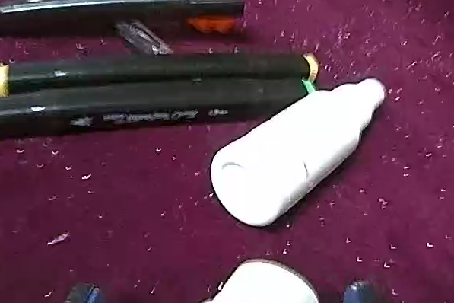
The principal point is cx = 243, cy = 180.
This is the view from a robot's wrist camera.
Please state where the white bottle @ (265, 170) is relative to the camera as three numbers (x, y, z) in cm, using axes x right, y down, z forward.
(1.4, -0.1, 15.5)
